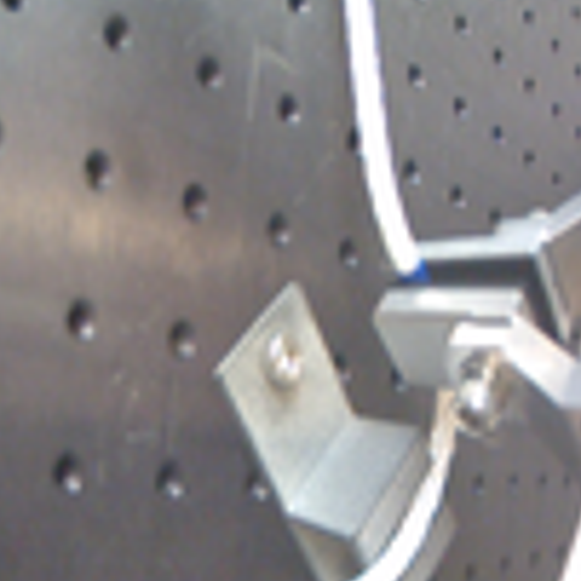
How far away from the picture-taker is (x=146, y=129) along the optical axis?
136 millimetres

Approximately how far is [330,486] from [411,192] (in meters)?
0.078

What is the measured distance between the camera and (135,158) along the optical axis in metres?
0.134

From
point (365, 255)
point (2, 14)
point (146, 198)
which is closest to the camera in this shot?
point (2, 14)

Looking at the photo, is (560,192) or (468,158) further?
(560,192)

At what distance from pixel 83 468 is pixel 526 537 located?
0.189 m

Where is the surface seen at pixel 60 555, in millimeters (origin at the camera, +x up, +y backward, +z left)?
(-43, -120, 50)

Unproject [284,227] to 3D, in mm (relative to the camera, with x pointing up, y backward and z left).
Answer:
(13, -161, 2)

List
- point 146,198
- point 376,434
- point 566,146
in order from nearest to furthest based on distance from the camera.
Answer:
point 146,198 → point 376,434 → point 566,146

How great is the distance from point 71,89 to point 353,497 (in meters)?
0.097

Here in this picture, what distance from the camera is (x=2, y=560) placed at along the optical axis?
0.112 metres

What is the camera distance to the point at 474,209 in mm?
213

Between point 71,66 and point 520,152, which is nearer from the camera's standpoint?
point 71,66

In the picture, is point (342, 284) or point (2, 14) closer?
point (2, 14)

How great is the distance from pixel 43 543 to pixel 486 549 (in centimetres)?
16.5

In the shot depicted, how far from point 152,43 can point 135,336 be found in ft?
0.171

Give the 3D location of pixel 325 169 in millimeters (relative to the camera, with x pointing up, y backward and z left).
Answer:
(26, -169, -10)

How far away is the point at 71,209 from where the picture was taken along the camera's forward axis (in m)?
0.124

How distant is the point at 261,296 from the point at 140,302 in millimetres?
34

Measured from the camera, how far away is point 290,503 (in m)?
0.154

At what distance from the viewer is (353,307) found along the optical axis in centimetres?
17.4

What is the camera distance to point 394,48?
18.8 cm

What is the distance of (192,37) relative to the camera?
14.3 cm
